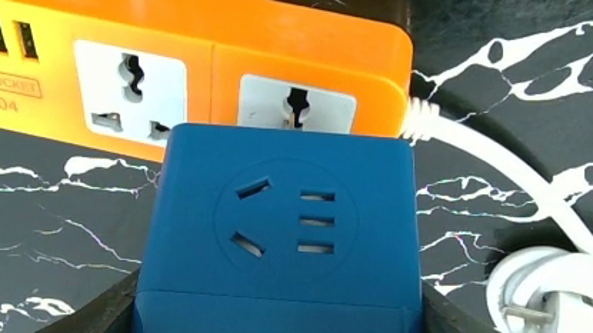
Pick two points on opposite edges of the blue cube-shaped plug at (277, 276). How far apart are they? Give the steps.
Actual span ~ 5.7 cm
Opposite edges: (141, 268), (419, 286)
Span in the image = sqrt((419 - 141)**2 + (286 - 268)**2) = 279 px
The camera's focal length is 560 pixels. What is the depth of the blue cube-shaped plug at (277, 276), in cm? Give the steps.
Distance = focal length * actual span / span in the image = 560 * 5.7 / 279 = 11.4 cm
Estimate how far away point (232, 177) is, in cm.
12.4
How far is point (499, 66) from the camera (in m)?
0.174
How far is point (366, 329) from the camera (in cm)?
11.0
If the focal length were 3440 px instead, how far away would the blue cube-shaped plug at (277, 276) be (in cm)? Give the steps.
Distance = focal length * actual span / span in the image = 3440 * 5.7 / 279 = 70.3 cm
